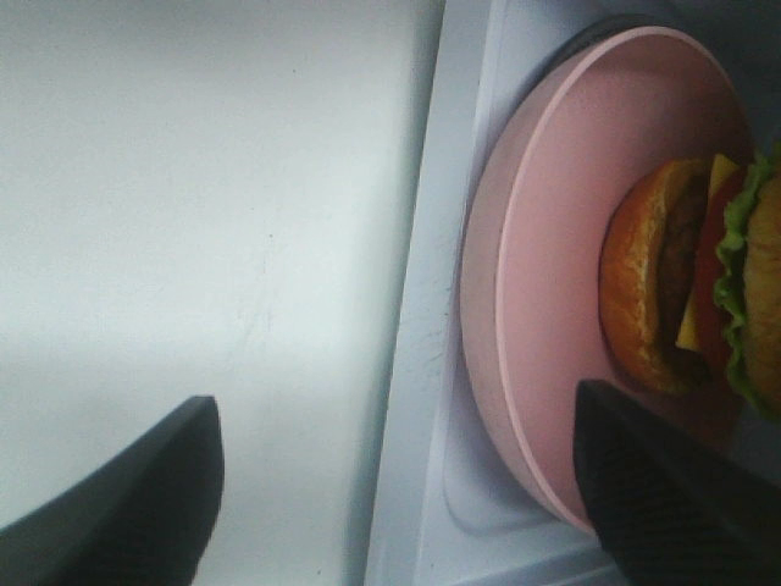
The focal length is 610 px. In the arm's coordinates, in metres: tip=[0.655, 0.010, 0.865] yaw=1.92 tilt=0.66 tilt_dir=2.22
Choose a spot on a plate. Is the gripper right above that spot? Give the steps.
Plate: pixel (548, 305)
Going straight down, the gripper lands at: (186, 314)
Error right in the image ~ 0.138 m
Error up in the image ~ -0.008 m
Image right, in the arm's axes = (cos(yaw), sin(yaw)) = (cos(1.92), sin(1.92)) = (-0.342, 0.940)
Image up, in the arm's axes = (-sin(yaw), cos(yaw)) = (-0.940, -0.342)
Move = error right * image right + error up * image up = 0.138 * (-0.342, 0.940) + (-0.008) * (-0.940, -0.342) = (-0.040, 0.132) m
Goal = tip + move = (0.655, 0.010) + (-0.040, 0.132) = (0.615, 0.142) m
Distance to move = sqrt((-0.040)**2 + 0.132**2) = 0.138 m
Lined up (within 0.02 m)? 0.138 >= 0.02, so no
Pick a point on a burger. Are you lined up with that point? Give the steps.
Burger: pixel (696, 288)
Going straight down, the gripper lands at: (186, 314)
Error right in the image ~ 0.166 m
Error up in the image ~ 0.005 m
Image right, in the arm's axes = (cos(yaw), sin(yaw)) = (cos(1.92), sin(1.92)) = (-0.342, 0.940)
Image up, in the arm's axes = (-sin(yaw), cos(yaw)) = (-0.940, -0.342)
Move = error right * image right + error up * image up = 0.166 * (-0.342, 0.940) + 0.005 * (-0.940, -0.342) = (-0.061, 0.154) m
Goal = tip + move = (0.655, 0.010) + (-0.061, 0.154) = (0.594, 0.164) m
Distance to move = sqrt((-0.061)**2 + 0.154**2) = 0.166 m
Lined up (within 0.02 m)? 0.166 >= 0.02, so no
